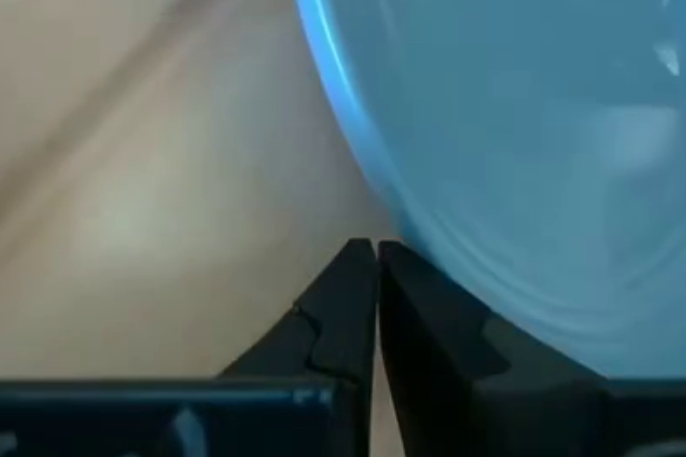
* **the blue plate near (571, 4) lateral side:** right
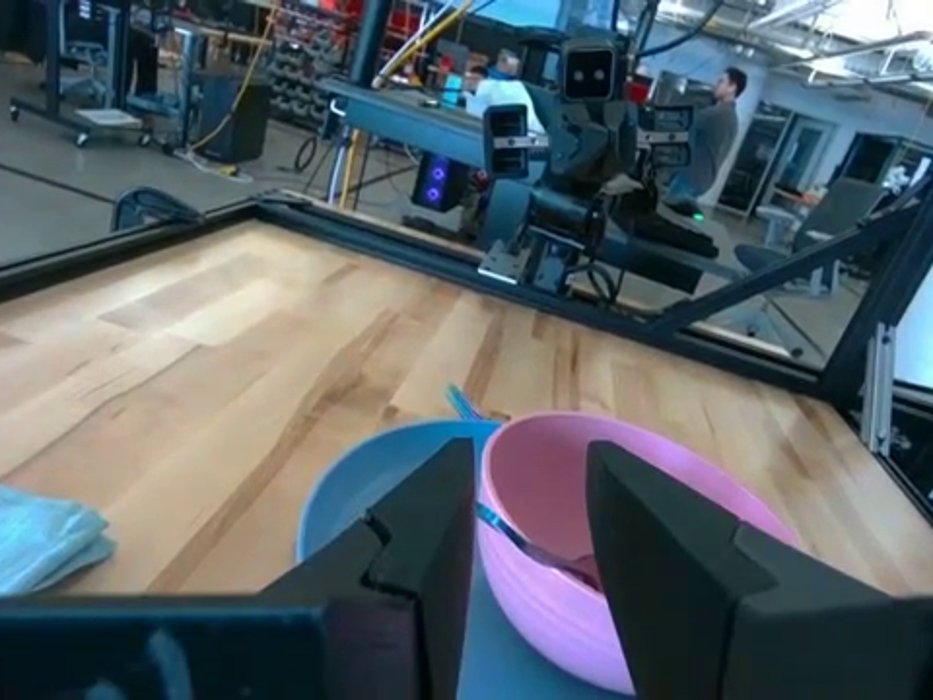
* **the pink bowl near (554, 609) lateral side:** right
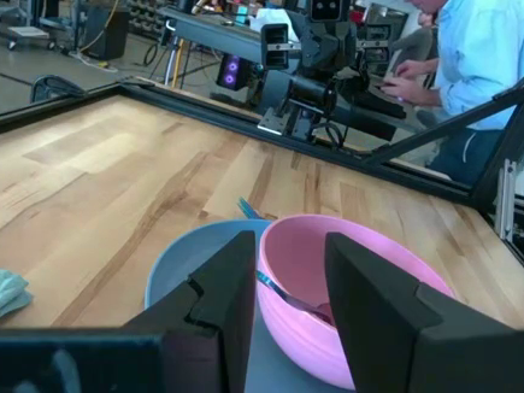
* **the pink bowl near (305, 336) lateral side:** right
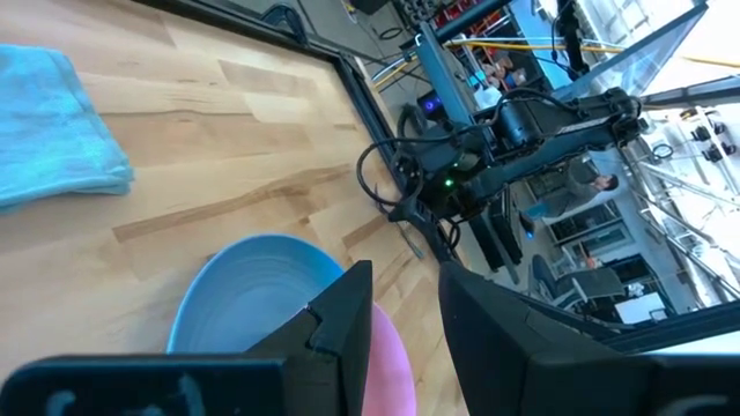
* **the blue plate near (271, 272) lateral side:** left
